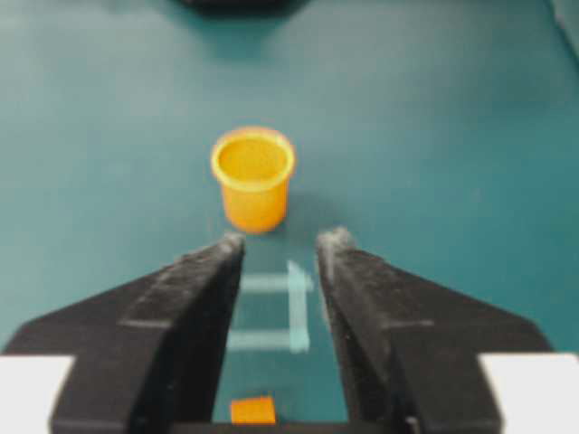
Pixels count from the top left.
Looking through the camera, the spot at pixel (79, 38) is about 63 cm away.
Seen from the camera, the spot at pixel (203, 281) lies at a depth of 11 cm.
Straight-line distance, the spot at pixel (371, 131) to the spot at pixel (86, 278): 28 cm.
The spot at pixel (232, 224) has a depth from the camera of 46 cm.
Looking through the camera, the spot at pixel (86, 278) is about 43 cm away.
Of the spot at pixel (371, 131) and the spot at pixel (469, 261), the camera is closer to the spot at pixel (469, 261).
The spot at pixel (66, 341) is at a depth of 8 cm.
